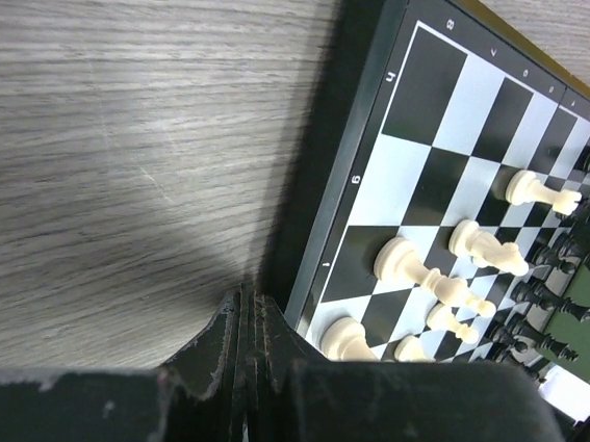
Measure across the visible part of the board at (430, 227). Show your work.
Physical size ≈ 14.8 cm
Opposite edges: (400, 340), (485, 23)
Size in the image = √((485 − 400)² + (340 − 23)²) = 328 px
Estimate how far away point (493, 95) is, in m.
0.162
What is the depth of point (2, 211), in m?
0.094
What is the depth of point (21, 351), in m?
0.112
